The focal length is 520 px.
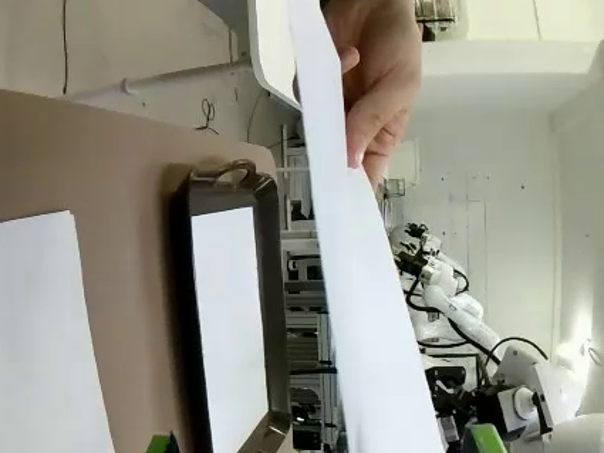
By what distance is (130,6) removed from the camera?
1.862 metres

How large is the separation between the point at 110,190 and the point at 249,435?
0.397 m

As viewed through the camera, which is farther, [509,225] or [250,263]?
[509,225]

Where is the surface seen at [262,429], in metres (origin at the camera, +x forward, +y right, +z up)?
(0.678, -0.056, -0.283)

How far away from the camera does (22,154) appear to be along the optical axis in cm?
28.9

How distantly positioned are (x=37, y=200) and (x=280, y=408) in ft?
1.754

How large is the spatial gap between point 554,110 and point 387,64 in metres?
4.905

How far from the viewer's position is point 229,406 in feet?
1.872

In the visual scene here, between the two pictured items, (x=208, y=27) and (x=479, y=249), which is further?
(x=479, y=249)

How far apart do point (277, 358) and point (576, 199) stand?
4324 mm

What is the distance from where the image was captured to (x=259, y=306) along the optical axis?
69.4 cm

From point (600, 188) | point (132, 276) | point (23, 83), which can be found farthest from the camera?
point (600, 188)

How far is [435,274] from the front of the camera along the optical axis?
7.558 feet

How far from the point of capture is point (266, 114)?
11.514ft

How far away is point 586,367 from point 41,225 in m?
4.663

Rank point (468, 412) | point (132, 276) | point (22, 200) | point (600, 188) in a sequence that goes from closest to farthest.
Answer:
point (22, 200) → point (132, 276) → point (468, 412) → point (600, 188)

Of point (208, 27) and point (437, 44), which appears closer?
point (208, 27)

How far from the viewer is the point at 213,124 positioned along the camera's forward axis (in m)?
2.665

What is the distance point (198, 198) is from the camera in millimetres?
519

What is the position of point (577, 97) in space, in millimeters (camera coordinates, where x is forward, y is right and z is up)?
(3953, 2383, 1172)

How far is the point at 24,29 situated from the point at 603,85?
378.8 cm

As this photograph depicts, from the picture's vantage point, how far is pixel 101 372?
35.5 centimetres

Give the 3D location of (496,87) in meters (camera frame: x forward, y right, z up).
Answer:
(3.988, 1.611, 1.184)
